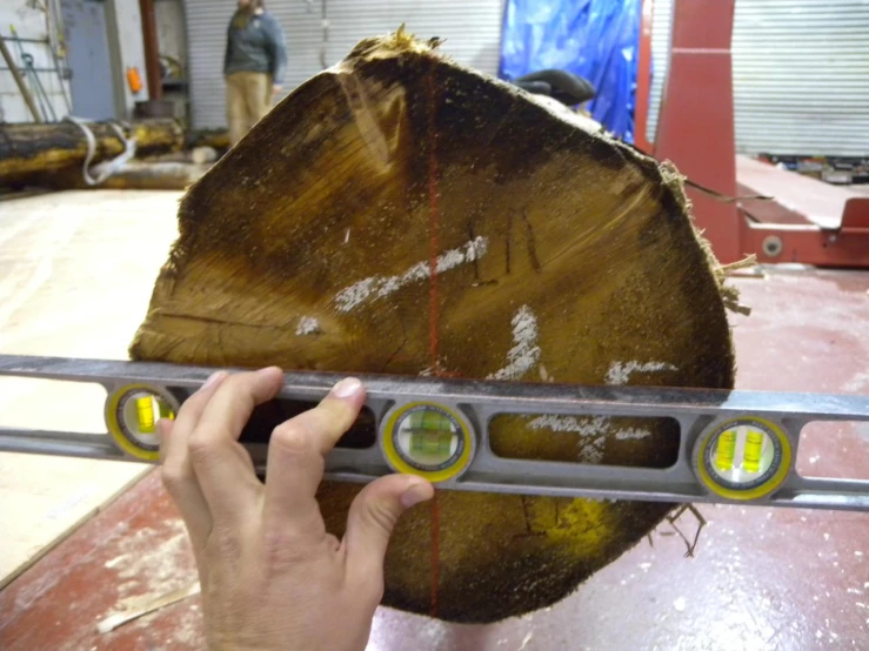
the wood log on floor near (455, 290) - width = 33.9 centimetres.
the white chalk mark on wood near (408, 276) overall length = 10.0 centimetres.
